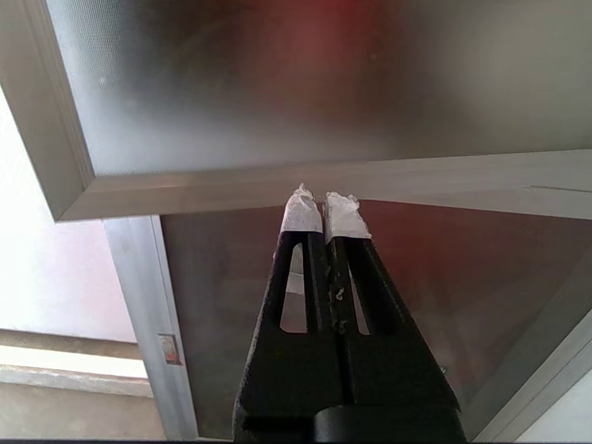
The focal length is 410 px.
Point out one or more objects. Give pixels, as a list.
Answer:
- floor (2, 405)
- smaller dark glass panel (455, 284)

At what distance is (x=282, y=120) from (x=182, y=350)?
0.431 metres

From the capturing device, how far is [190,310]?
58.4 centimetres

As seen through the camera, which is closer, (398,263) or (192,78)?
(192,78)

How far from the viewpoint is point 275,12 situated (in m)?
0.327

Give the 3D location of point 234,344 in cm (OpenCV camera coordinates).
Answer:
(-9.5, 19.0, 63.5)

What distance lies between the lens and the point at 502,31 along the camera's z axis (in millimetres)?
320

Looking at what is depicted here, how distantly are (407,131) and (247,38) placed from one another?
164mm

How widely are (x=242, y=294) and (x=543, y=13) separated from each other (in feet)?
1.454

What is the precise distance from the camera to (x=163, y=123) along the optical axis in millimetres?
389

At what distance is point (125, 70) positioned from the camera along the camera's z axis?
0.356m

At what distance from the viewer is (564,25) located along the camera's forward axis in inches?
12.42

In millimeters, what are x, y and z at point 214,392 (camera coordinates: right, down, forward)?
(-148, 308, 738)

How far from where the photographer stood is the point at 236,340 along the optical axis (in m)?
0.627

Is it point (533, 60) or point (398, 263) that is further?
point (398, 263)

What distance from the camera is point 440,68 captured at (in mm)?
340

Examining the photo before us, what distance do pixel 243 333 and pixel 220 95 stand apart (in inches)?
14.89
